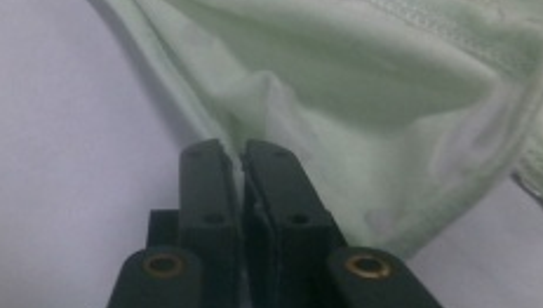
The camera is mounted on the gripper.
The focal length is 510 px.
How much distance separates the camera from the garment near (x=396, y=22) (cm)?
11.8
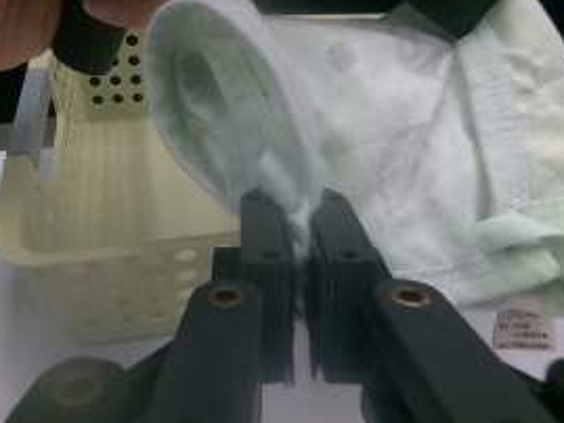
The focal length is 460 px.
How much distance separates the camera from the cloth near (x=225, y=80) (cm)?
10.8
